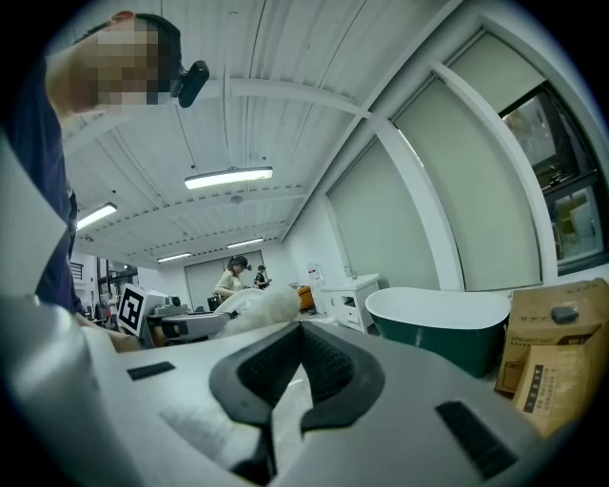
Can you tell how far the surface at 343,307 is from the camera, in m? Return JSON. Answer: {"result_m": 1.929}
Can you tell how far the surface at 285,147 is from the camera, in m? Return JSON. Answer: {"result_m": 1.748}
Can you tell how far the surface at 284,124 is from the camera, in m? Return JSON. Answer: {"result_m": 1.379}
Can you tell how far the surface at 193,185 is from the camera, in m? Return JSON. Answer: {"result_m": 1.393}
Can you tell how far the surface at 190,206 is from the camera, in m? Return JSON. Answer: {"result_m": 2.011}
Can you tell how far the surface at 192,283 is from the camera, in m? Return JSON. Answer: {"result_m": 3.914}
